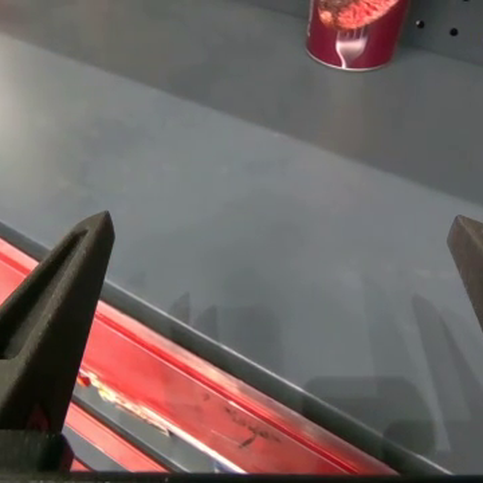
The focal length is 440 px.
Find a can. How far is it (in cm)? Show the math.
Position in the image: (354, 26)
Opposite edges: (307, 35), (399, 35)
Apparent span = 399 − 307 = 92 px
Physical span ≈ 6.2 cm
Depth = focal length × physical span ÷ apparent span = 440 × 6.2 ÷ 92 = 29.7 cm
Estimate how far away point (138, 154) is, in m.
0.245
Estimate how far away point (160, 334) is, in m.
0.169
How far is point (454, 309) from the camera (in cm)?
18.2
